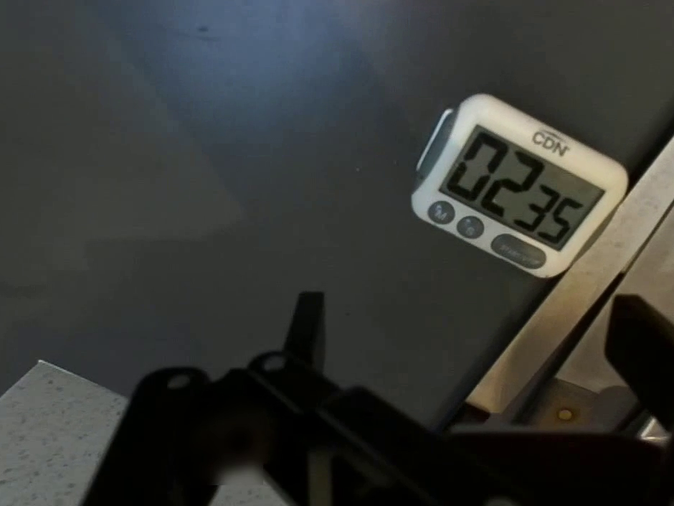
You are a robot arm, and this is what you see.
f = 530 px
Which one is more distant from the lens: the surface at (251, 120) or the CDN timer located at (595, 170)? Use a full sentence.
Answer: Given the surface at (251, 120) and the CDN timer located at (595, 170), the farther one from the lens is the surface at (251, 120).
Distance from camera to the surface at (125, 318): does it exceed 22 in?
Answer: nope
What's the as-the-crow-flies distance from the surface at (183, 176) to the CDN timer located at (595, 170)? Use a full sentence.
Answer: The Euclidean distance from the surface at (183, 176) to the CDN timer located at (595, 170) measures 8.0 in.
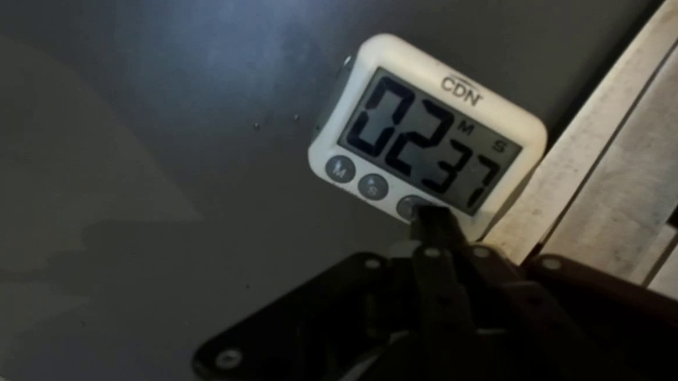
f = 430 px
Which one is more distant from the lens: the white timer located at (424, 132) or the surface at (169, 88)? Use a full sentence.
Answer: Given the white timer located at (424, 132) and the surface at (169, 88), the farther one from the lens is the surface at (169, 88).
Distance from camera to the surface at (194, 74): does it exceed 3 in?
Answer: yep
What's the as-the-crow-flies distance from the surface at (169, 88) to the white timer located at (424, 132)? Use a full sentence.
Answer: The Euclidean distance from the surface at (169, 88) to the white timer located at (424, 132) measures 4.6 in.
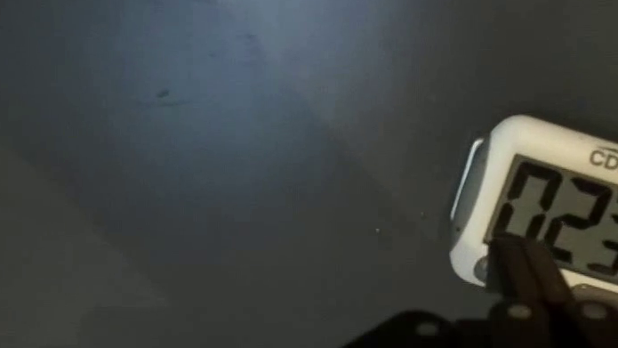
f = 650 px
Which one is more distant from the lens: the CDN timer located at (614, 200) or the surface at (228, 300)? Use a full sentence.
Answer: Given the CDN timer located at (614, 200) and the surface at (228, 300), the farther one from the lens is the surface at (228, 300).
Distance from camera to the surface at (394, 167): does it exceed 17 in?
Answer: nope
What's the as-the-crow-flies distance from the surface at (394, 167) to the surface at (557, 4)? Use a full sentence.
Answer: The Euclidean distance from the surface at (394, 167) to the surface at (557, 4) measures 3.2 in.
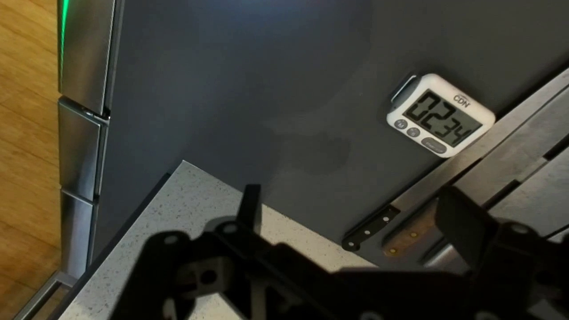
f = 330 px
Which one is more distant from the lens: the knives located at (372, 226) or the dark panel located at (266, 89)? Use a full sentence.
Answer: Given the knives located at (372, 226) and the dark panel located at (266, 89), the farther one from the lens is the knives.
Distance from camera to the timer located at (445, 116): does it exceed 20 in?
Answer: nope
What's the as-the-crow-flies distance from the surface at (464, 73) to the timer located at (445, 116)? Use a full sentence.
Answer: The Euclidean distance from the surface at (464, 73) to the timer located at (445, 116) measures 1.7 in.
